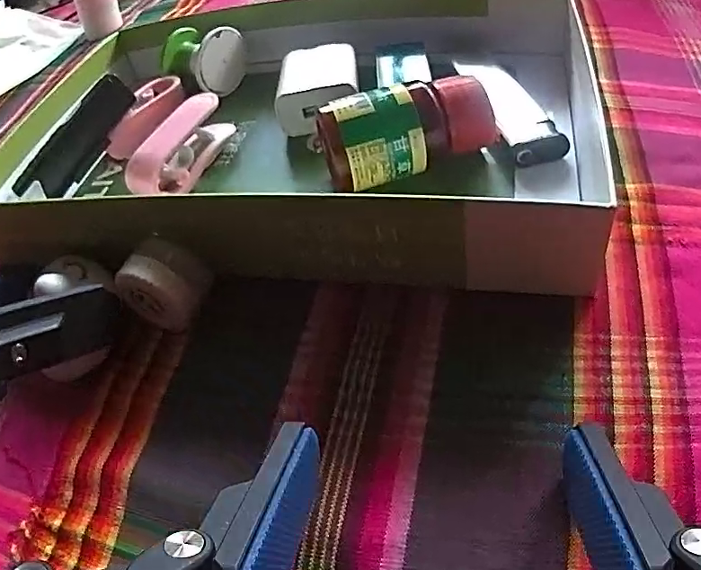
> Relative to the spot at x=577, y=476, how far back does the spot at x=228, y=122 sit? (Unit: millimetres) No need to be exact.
135
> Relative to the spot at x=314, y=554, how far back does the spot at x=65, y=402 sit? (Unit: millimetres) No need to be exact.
41
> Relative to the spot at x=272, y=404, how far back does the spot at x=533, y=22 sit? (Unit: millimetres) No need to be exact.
75
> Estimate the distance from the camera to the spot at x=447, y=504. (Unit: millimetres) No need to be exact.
118
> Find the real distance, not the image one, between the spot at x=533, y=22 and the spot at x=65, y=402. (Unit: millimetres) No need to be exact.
240
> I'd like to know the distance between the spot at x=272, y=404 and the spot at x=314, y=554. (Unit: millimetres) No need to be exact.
43
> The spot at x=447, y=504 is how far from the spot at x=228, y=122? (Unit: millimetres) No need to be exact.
187
